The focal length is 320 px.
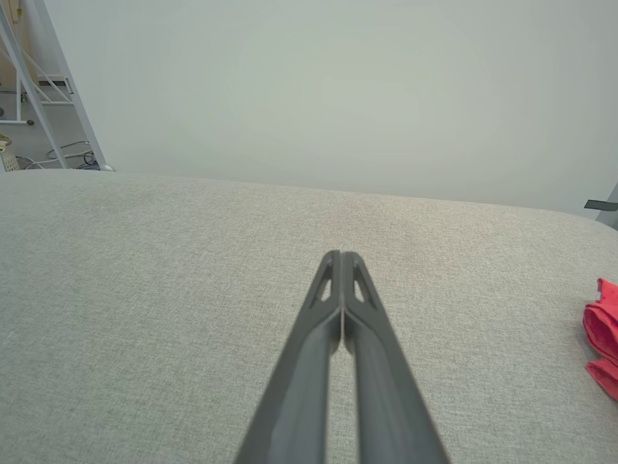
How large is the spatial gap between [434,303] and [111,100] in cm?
81.5

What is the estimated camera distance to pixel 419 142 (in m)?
0.618

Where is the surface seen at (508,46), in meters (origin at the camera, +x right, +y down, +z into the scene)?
(0.325, -0.304, 0.488)

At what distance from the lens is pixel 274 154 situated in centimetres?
71.5

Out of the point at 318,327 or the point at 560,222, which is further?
the point at 560,222

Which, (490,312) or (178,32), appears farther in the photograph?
(178,32)

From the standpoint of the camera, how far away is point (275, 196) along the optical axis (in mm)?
468

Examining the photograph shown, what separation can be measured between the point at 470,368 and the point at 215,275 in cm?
24.1

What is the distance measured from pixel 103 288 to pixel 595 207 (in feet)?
2.771

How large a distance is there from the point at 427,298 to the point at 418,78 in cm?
43.3

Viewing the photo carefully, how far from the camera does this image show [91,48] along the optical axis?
67.5 centimetres

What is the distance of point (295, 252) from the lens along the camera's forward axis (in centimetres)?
34.9

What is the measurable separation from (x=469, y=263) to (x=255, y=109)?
523mm

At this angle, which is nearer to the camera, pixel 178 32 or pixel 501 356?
pixel 501 356

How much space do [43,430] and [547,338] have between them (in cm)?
38.8

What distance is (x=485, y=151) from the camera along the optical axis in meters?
0.594

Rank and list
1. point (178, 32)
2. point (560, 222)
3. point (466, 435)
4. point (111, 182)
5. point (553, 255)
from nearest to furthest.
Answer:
point (466, 435) < point (553, 255) < point (560, 222) < point (111, 182) < point (178, 32)

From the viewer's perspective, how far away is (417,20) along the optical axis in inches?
19.73

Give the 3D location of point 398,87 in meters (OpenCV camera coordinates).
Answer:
(0.163, -0.264, 0.569)

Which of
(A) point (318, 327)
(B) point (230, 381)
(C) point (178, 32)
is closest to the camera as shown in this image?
(A) point (318, 327)

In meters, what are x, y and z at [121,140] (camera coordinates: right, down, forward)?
(-0.461, -0.225, 0.803)

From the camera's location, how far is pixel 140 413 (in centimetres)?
22.3

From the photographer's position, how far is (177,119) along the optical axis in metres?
0.726
